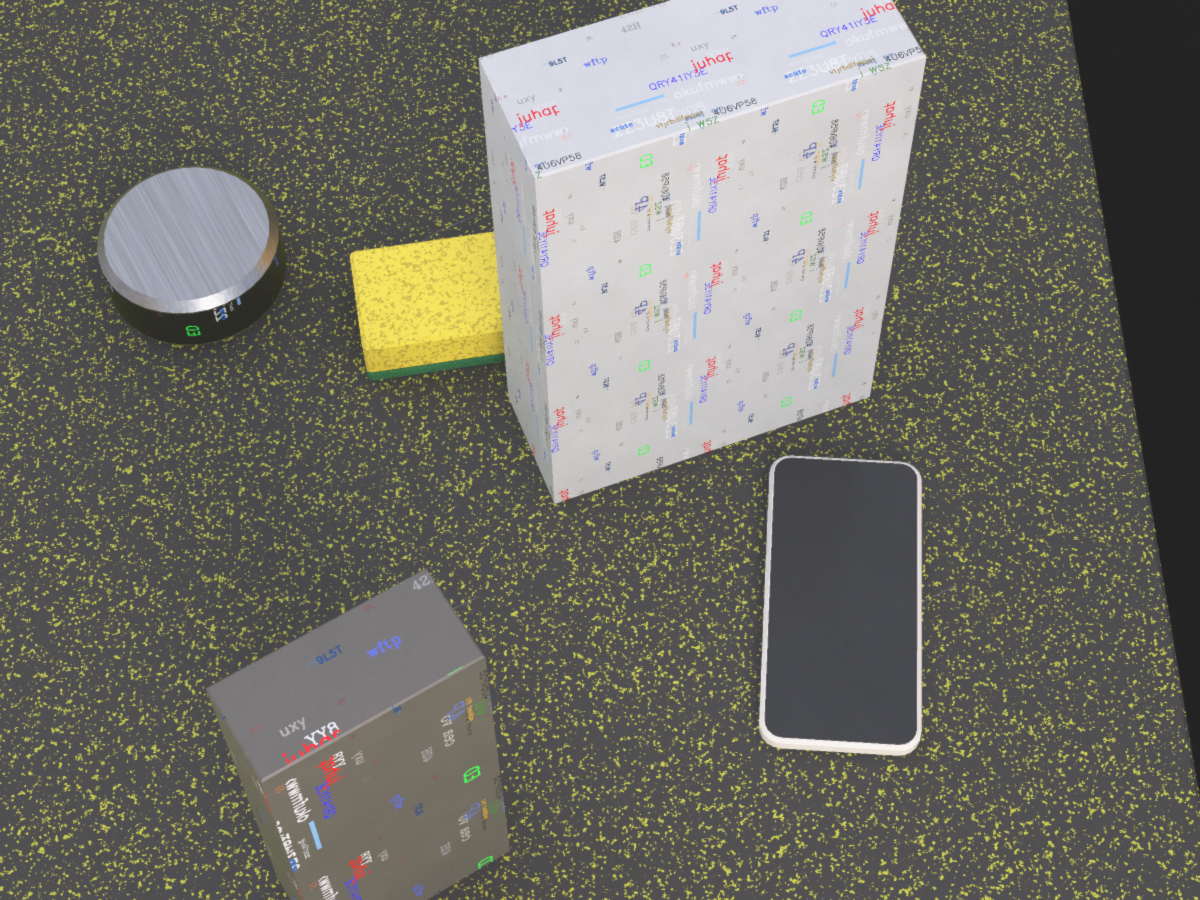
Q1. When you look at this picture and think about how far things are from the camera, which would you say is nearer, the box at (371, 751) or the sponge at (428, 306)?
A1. the box

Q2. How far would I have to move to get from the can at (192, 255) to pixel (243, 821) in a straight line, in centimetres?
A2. 27.0 centimetres

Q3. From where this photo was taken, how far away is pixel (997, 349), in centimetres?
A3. 106.8 centimetres

